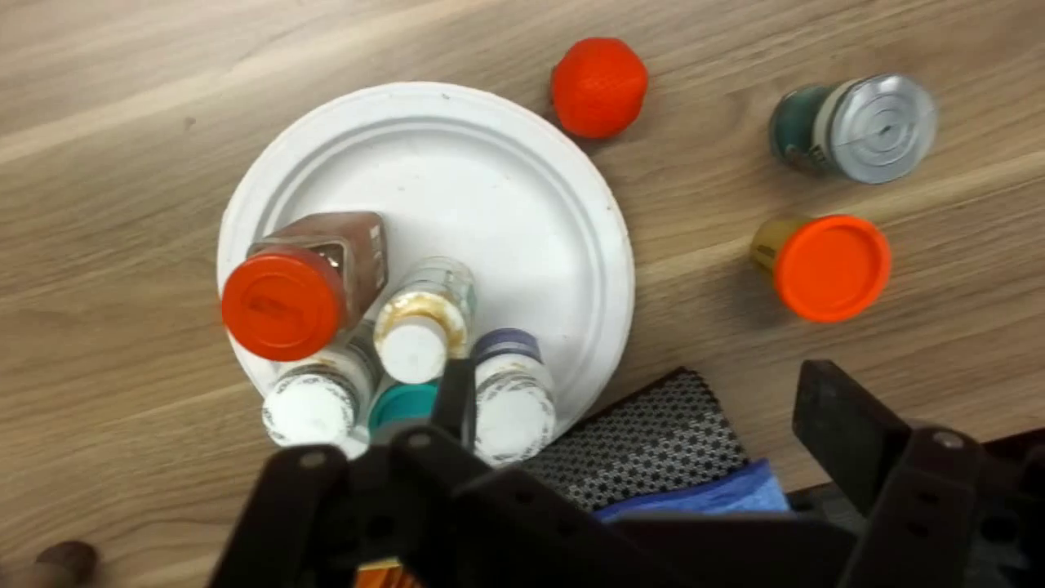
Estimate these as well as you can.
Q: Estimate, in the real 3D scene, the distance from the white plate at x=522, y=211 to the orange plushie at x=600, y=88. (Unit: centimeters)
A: About 8.1 cm, straight-line.
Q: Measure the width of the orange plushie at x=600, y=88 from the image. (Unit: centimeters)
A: 4.4 cm, roughly.
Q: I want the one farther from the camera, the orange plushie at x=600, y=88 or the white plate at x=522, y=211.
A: The white plate is further.
